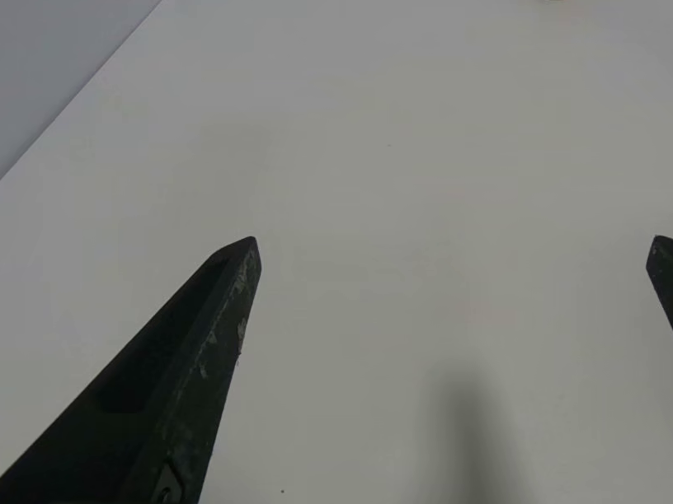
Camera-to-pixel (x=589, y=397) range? 18.8 cm
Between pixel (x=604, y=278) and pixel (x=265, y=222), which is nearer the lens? Pixel (x=604, y=278)
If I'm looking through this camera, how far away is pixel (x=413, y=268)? 24.8 cm
